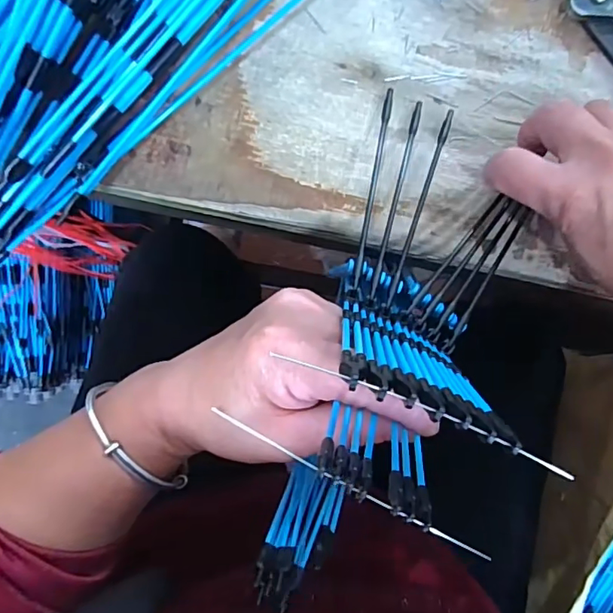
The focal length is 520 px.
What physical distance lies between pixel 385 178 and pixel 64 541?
0.231m

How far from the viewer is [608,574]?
561mm

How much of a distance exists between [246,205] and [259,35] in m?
0.088

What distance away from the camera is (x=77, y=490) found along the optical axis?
9.19 inches

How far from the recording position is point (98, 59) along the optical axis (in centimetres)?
26.4

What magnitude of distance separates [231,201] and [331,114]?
0.232 feet

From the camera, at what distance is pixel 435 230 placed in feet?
0.923

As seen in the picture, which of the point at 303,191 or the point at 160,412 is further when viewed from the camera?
the point at 303,191

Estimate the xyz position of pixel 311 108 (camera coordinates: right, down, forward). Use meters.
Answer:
(0.004, -0.104, 0.284)

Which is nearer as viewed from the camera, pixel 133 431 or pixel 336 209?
pixel 133 431

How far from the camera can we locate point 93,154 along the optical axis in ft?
0.839

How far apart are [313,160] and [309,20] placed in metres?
0.073

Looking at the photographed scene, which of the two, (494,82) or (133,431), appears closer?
(133,431)

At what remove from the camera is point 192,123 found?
0.281 m

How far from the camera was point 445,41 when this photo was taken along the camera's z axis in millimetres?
289

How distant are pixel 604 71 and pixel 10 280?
2.019 ft

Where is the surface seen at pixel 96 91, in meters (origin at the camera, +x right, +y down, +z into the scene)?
(-0.096, -0.099, 0.264)

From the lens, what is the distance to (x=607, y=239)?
213mm

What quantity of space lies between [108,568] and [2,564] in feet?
0.166

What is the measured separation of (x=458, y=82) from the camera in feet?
0.944

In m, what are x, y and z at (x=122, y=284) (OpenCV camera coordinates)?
(-0.148, -0.017, 0.451)
